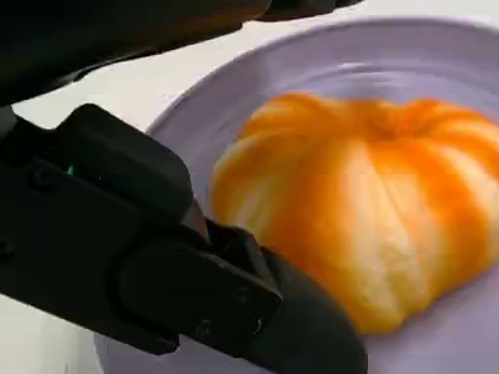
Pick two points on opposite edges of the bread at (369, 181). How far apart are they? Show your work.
True size ≈ 9.8 cm
Opposite edges: (267, 101), (484, 271)
Apparent size = √((484 − 267)² + (271 − 101)²) = 276 px
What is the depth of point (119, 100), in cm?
27.4
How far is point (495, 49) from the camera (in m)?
0.200
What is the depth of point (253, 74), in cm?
23.3
